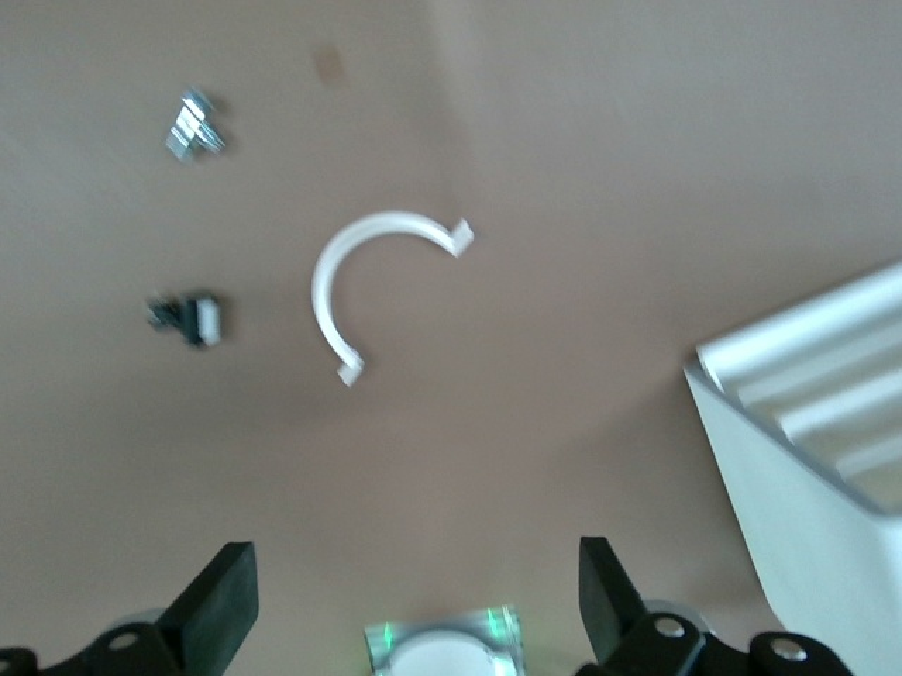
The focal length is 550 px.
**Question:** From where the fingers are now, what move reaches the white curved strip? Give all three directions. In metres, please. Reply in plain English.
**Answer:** 0.068 m left, 0.143 m up and 0.374 m forward in the gripper frame.

